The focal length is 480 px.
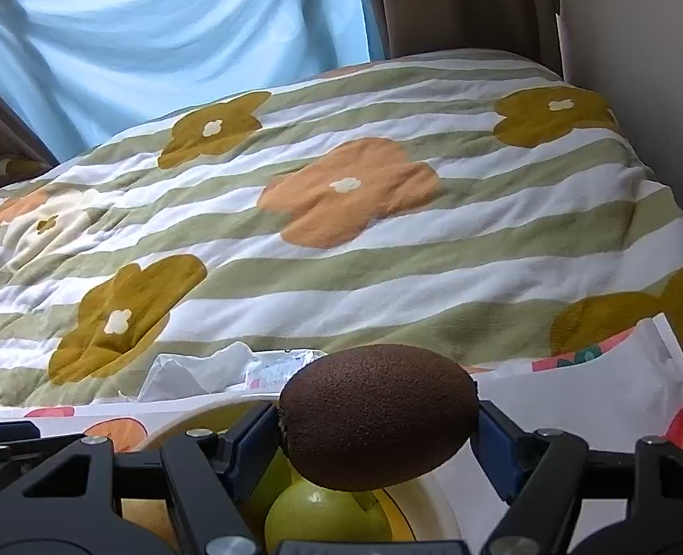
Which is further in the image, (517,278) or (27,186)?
(27,186)

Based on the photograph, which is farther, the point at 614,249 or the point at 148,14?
the point at 148,14

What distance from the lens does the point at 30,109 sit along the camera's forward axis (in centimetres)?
138.1

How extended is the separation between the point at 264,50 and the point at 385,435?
4.813 feet

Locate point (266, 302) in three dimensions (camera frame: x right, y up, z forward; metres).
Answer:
(-0.098, -0.032, 0.622)

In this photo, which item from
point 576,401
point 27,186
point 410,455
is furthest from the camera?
point 27,186

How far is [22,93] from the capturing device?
52.70 inches

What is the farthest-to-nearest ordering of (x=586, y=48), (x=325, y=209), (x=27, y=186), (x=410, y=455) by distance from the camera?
(x=27, y=186) → (x=586, y=48) → (x=325, y=209) → (x=410, y=455)

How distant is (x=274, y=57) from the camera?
4.516 feet

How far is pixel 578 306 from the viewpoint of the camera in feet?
1.62

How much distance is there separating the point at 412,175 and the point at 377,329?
1.014 feet

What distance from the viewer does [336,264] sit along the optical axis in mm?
653

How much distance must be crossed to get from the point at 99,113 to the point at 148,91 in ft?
0.67

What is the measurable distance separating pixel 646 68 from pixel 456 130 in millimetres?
436

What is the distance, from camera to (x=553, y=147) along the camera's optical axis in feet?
2.27

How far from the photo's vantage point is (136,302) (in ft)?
2.30

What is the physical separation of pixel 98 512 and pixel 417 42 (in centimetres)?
136.3

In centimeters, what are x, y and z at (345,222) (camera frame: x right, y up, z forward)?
(0.6, 8.0, 70.7)

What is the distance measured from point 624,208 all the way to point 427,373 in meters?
0.56

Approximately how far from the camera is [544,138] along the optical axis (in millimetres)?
723

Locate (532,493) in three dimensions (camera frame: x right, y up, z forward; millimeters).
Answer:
(31, -36, 69)

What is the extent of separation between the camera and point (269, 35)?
1.33m

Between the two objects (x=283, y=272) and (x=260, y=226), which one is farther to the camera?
(x=260, y=226)
